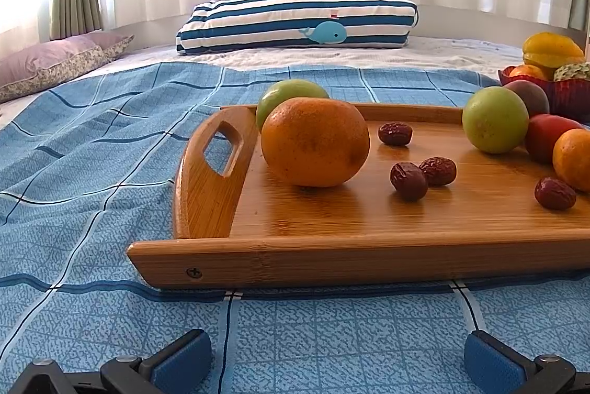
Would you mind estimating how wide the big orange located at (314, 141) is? 65 mm
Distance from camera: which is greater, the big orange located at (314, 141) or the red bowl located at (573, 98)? the red bowl
